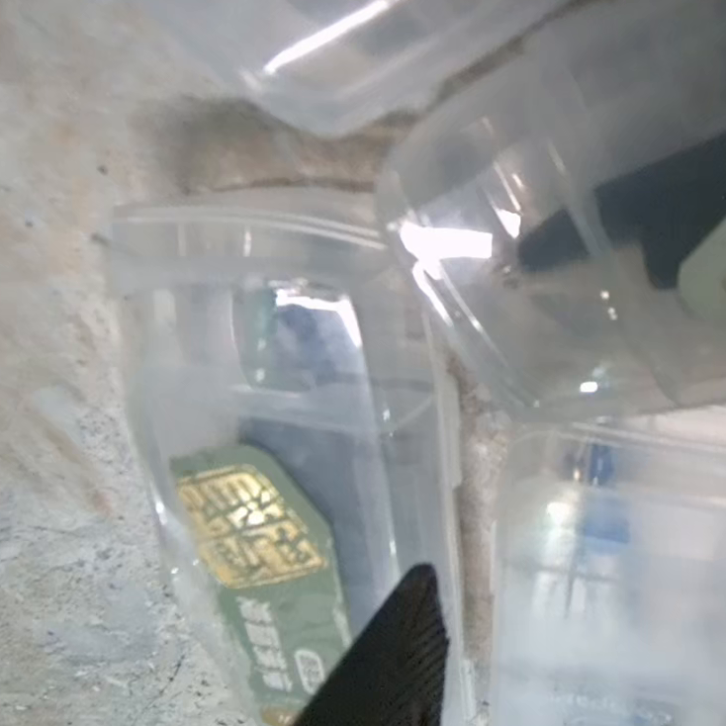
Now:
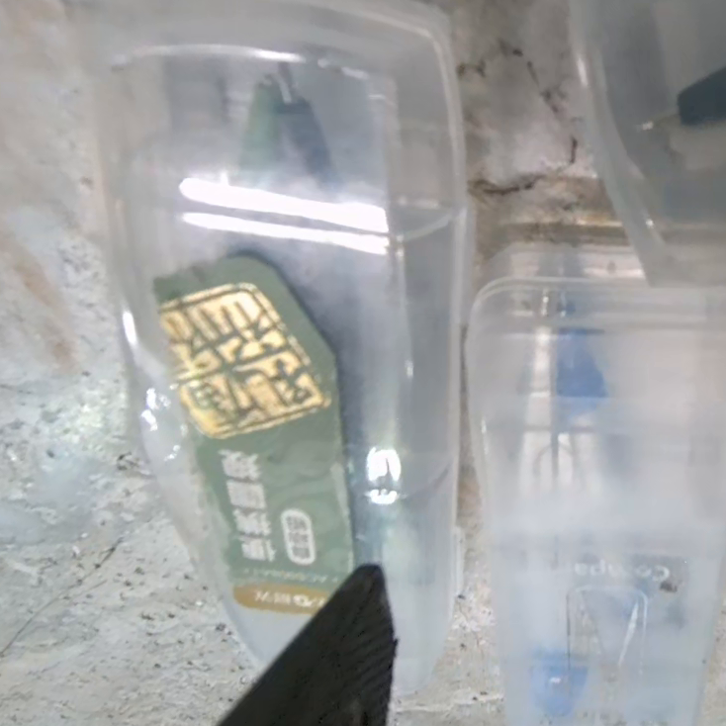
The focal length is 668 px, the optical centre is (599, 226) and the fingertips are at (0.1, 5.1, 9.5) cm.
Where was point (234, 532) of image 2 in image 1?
[255, 665]
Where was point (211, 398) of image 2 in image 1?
[225, 555]
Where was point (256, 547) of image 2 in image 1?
[275, 678]
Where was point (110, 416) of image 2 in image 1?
[147, 553]
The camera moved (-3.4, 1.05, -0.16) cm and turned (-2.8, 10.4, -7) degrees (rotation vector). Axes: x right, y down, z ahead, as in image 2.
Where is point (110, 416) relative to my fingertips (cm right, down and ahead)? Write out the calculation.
Same point in image 1: (147, 553)
Lens distortion: small
Without the rotation = (147, 553) rotated by (2.8, -10.4, 7) degrees = (-86, 490)
Disparity in x = -86 - 110 = -196 px
Pixels from centre = -86 - 599 = -685 px
Depth = (focal length · move right - pixels from centre · move ahead) / disparity = (668 · (-3.4) - (-685) · (-0.16)) / (-196) = (-2271.2 - 109.6) / (-196) = -2380.8 / (-196) = 12.1 cm
Right of the camera ≈ -8.9 cm
Down from the camera ≈ 3.2 cm
From the fingertips = (right, down, depth) - fingertips = (-8.9, 3.2, 12.1) - (0.1, 5.1, 9.5) = (-9.0, -1.9, 2.6) cm
If I closed now, would that point be between the fingertips? no
